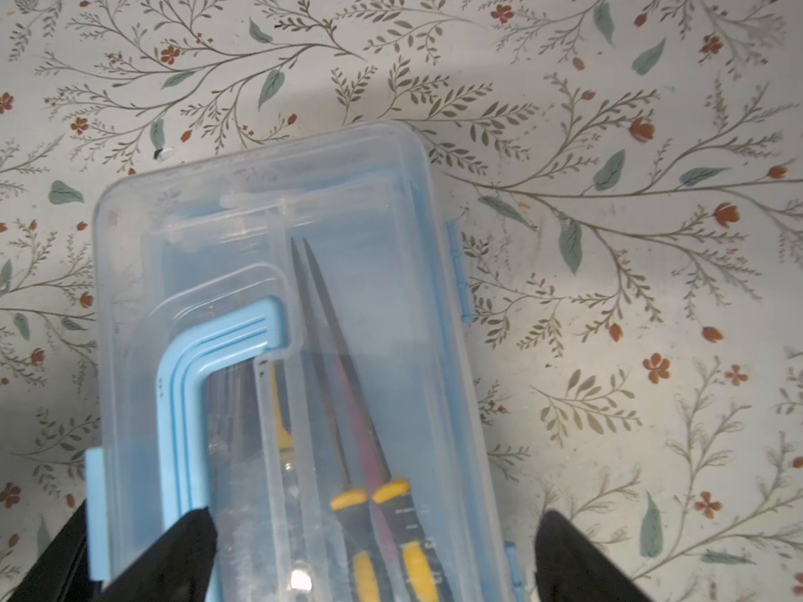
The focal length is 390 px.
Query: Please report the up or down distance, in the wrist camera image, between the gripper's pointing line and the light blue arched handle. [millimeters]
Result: up by 13mm
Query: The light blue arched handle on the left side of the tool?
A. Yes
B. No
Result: A.
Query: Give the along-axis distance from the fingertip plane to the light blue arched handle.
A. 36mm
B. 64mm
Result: B.
